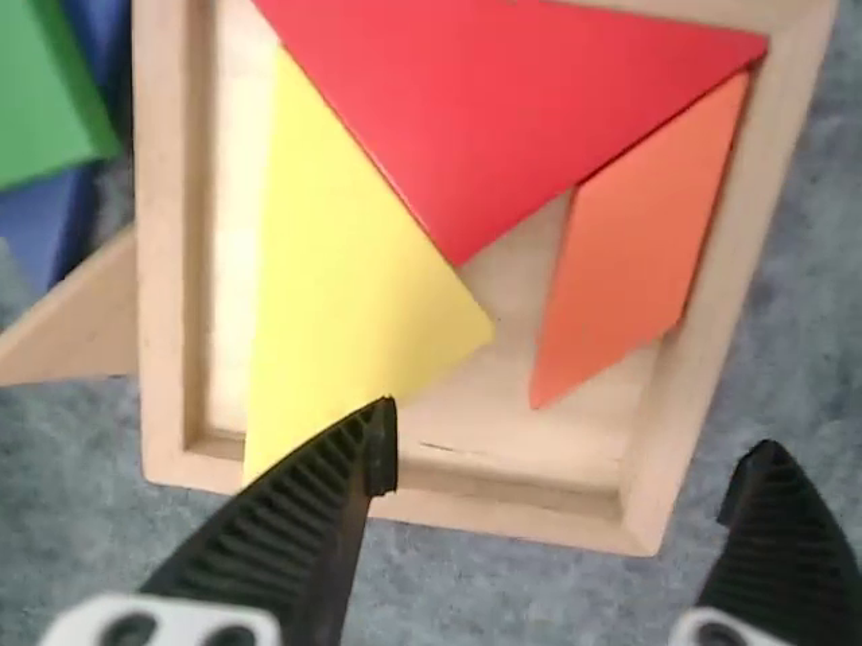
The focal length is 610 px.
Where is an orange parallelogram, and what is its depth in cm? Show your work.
Location: (632, 241)
Edges: (568, 219), (699, 257)
Apparent size = sqrt((699 - 568)^2 + (257 - 219)^2) = 136 px
Actual size ≈ 2.7 cm
Depth = focal length * actual size / apparent size = 610 * 2.7 / 136 = 12.1 cm
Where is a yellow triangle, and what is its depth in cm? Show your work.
Location: (336, 296)
Edges: (259, 266), (461, 281)
Apparent size = sqrt((461 - 259)^2 + (281 - 266)^2) = 203 px
Actual size ≈ 4.3 cm
Depth = focal length * actual size / apparent size = 610 * 4.3 / 203 = 12.9 cm
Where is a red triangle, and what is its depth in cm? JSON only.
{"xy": [497, 106], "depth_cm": 11.2}
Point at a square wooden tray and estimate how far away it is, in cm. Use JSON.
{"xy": [163, 203], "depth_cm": 12.0}
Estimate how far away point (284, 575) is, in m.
0.082
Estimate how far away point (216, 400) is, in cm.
14.1
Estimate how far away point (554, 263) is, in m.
0.126
